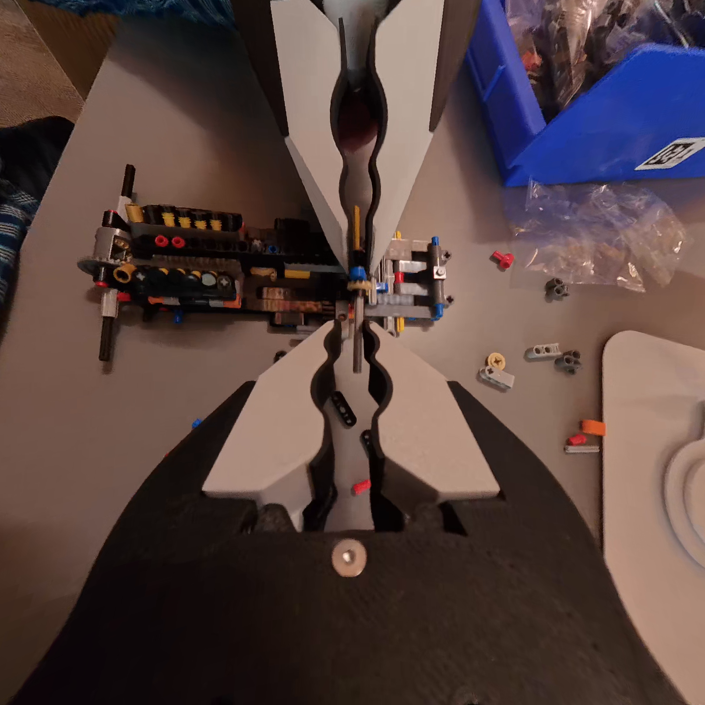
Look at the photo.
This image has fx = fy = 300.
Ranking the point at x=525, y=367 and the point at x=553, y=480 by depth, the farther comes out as the point at x=525, y=367.
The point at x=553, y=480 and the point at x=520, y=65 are 27 centimeters apart.
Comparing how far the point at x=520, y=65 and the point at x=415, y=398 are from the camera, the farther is the point at x=520, y=65.
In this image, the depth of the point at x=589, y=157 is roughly 22 centimeters.
